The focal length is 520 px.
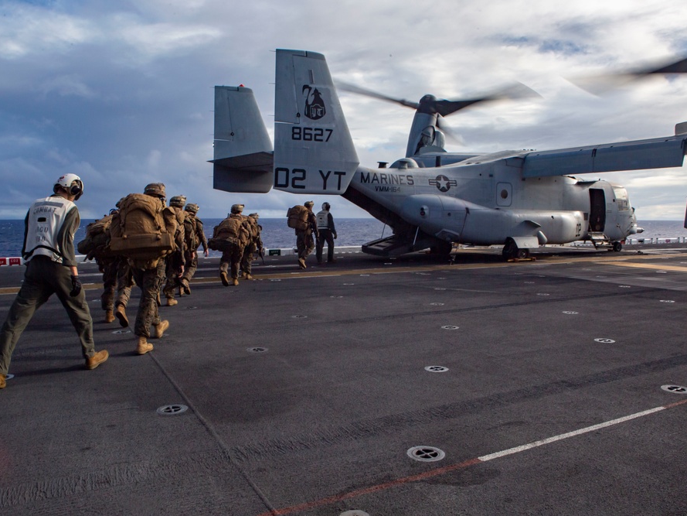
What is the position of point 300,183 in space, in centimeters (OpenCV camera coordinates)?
(-121, -212, 1477)

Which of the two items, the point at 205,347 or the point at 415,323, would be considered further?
the point at 415,323

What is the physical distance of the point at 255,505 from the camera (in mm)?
2767

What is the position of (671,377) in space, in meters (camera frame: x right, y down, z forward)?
(3.19, 1.16, 4.96)

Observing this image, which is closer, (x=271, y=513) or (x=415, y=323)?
(x=271, y=513)

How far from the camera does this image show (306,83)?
1456 cm

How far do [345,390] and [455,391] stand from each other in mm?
983

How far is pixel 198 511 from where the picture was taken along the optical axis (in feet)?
8.91

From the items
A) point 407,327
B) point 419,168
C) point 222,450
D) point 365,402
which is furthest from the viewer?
point 419,168

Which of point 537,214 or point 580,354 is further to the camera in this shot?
point 537,214

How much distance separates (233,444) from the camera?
3.53m

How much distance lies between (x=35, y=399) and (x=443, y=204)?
14.4m

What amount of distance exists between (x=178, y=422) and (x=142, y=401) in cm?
65

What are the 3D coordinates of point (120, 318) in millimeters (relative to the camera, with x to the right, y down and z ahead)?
(-3163, 856, 7446)

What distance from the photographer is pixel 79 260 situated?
19183 mm

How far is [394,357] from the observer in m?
5.78

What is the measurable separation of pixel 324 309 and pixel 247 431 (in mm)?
5079

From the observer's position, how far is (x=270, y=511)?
271 centimetres

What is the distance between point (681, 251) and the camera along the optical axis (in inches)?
968

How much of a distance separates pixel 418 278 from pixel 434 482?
33.8 feet

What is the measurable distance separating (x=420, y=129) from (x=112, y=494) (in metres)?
22.5

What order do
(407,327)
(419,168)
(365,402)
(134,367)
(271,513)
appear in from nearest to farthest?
(271,513), (365,402), (134,367), (407,327), (419,168)

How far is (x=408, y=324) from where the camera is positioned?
7.58m
